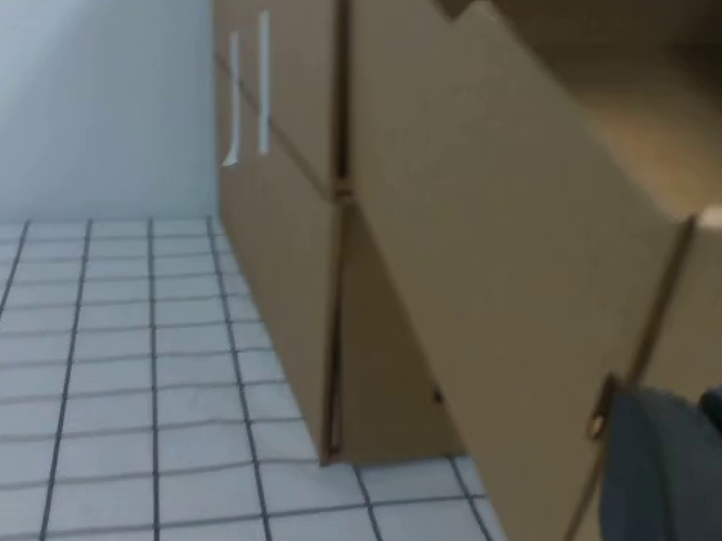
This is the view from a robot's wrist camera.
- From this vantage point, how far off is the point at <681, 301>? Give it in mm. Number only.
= 151
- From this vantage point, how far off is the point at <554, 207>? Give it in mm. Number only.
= 181
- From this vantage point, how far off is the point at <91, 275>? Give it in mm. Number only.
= 581
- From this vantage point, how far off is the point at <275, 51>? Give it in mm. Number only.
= 415
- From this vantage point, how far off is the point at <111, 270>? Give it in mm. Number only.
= 589
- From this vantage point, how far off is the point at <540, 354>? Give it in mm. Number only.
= 193
